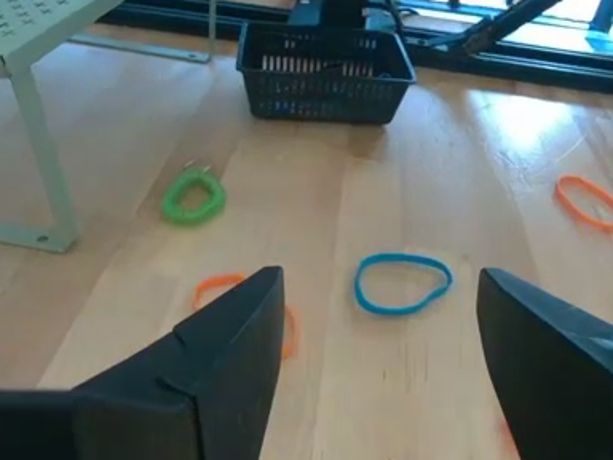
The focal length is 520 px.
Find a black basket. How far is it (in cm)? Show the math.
Location: (324, 74)
Edge pixels: (238, 69), (413, 80)
Span in the image = √((413 − 238)² + (80 − 69)²) = 175 px
True span ≈ 15.0 cm
Depth = focal length × true span / span in the image = 520 × 15.0 / 175 = 44.6 cm
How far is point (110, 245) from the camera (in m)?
0.334
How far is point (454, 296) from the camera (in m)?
0.332
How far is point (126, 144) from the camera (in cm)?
42.0
